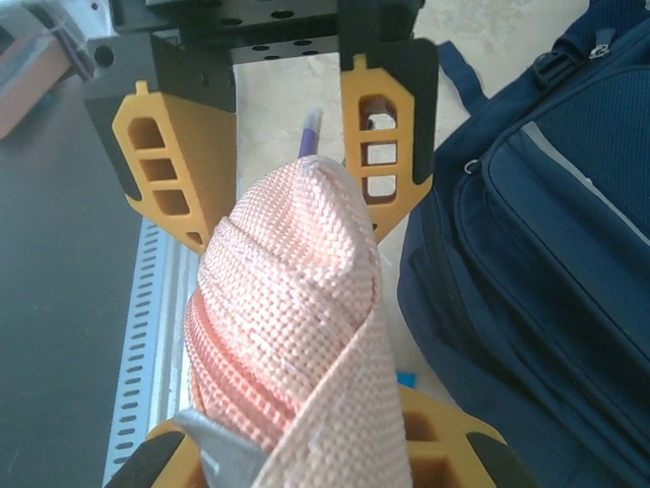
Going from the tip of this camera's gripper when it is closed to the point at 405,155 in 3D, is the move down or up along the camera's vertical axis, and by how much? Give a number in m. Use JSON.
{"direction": "up", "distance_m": 0.059}

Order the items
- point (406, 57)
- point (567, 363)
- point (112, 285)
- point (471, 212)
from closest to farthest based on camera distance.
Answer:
point (406, 57)
point (567, 363)
point (471, 212)
point (112, 285)

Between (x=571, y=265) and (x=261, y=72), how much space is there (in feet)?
1.50

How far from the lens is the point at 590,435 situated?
0.652 ft

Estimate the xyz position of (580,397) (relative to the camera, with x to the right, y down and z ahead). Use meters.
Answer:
(0.134, 0.081, 0.206)

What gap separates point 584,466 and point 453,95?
33.5 cm

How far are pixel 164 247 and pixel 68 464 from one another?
21.6 centimetres

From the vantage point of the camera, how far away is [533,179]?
0.847ft

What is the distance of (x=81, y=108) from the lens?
2.168 ft

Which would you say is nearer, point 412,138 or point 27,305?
point 412,138

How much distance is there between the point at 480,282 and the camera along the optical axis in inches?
9.91

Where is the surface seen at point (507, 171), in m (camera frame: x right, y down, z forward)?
(0.123, -0.047, 0.265)

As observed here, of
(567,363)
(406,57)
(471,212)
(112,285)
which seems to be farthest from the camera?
(112,285)

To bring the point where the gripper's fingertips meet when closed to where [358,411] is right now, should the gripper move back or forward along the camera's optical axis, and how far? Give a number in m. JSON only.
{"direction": "back", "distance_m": 0.039}

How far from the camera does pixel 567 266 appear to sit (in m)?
0.22

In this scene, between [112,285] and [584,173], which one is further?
[112,285]

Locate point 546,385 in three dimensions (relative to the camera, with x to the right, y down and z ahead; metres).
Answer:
(0.121, 0.078, 0.214)

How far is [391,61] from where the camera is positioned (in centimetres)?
10.4

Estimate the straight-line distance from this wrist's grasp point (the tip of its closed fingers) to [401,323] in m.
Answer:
0.23

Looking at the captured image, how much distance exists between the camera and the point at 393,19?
101 millimetres

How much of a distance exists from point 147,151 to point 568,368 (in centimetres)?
22.5

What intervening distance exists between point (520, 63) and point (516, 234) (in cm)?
24.2

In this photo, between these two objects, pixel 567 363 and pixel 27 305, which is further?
pixel 27 305

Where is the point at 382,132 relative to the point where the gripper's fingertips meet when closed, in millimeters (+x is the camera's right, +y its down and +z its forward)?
(16, -65, 20)

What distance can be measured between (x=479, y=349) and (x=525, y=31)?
1.188 ft

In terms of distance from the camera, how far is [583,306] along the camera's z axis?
21.0cm

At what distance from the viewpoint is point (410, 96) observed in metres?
0.11
